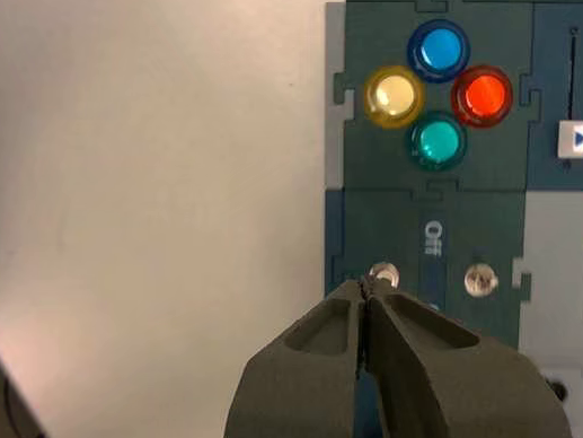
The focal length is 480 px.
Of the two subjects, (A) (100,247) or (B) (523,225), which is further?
(A) (100,247)

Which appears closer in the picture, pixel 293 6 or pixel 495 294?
pixel 495 294

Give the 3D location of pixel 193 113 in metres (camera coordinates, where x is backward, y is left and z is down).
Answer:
(-0.350, 0.070, -0.076)

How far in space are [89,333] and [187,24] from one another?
0.795ft

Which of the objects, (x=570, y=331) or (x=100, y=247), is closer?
(x=570, y=331)

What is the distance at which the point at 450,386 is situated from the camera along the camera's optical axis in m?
0.074

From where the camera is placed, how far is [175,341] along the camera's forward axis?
0.374 metres

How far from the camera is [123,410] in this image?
1.266ft

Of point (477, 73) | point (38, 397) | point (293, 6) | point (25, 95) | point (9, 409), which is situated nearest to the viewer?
point (477, 73)

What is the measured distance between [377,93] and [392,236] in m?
0.077

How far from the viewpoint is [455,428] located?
6.8 centimetres

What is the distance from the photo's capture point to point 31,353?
1.272 ft

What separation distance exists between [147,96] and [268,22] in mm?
102

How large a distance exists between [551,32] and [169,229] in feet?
0.914

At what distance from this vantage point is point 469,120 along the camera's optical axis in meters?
0.245

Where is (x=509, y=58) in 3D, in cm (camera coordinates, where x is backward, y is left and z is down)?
(-24.2, -11.5, -8.5)

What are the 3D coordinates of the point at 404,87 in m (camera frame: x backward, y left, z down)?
(-0.242, -0.058, -0.068)

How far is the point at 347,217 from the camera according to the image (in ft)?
0.859

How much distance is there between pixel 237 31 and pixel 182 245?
0.160 m

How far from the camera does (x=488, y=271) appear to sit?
257mm

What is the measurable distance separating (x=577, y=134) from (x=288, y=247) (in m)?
0.203

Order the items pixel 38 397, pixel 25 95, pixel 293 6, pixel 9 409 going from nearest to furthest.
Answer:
pixel 293 6, pixel 25 95, pixel 38 397, pixel 9 409

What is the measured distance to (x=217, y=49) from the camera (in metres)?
0.343
